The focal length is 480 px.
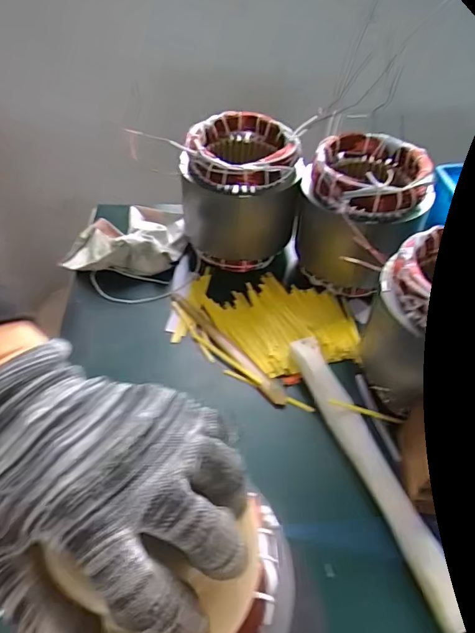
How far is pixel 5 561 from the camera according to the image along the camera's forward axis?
0.184 m

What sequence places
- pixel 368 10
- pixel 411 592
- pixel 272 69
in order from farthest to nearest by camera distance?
1. pixel 272 69
2. pixel 368 10
3. pixel 411 592

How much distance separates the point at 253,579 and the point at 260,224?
0.456m

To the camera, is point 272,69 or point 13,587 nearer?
point 13,587

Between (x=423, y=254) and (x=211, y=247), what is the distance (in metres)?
0.284

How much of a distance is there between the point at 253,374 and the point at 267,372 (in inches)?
0.63

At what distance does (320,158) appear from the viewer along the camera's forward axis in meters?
0.584

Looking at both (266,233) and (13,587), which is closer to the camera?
(13,587)

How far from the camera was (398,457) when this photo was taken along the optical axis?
48.7cm

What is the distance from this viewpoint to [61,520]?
0.172 m

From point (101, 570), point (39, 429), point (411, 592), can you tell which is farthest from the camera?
point (411, 592)

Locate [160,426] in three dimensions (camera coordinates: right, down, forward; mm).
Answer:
(-32, 46, 200)

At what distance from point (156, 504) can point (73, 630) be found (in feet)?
0.174

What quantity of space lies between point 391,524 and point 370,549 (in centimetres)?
3.0

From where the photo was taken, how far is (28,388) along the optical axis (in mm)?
212

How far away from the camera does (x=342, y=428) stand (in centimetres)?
48.4

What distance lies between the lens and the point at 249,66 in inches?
53.92

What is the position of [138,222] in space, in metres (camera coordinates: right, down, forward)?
(-0.152, -0.145, 0.734)

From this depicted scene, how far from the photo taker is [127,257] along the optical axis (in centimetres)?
63.5

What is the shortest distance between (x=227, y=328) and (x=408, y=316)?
229 millimetres

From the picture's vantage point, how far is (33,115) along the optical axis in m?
1.495

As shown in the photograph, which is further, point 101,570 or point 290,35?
point 290,35

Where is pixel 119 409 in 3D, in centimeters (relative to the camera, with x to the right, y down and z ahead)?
(-5.1, 4.0, 20.5)
